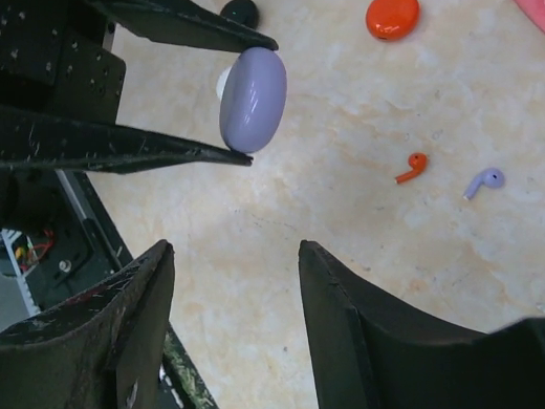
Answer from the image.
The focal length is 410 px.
(1) I'd like to know which is nearer the camera: the lavender earbud seen at (x=484, y=179) or pixel (x=345, y=14).
Solution: the lavender earbud seen at (x=484, y=179)
(2) Looking at this photo, what's the depth of pixel (x=308, y=159)? Roughly is fine.
Solution: 401 mm
(3) Can you estimate how far the lavender earbud seen at (x=484, y=179) is from the red-orange charging case seen at (x=392, y=14)? Roughly is fine.
Solution: 174 mm
(4) Pixel (x=195, y=5) closer than pixel (x=347, y=265)? Return a boolean.
Solution: true
(5) Between pixel (x=160, y=140) and pixel (x=195, y=5), what's the distance? Roughly is fine.
Solution: 58 mm
(6) how far pixel (x=216, y=130) from pixel (x=347, y=265)
Roughly is fine.
Solution: 203 mm
(7) From this vantage point, how far off is the red-orange charging case seen at (x=392, y=14)? Roughly is fine.
Solution: 381 mm
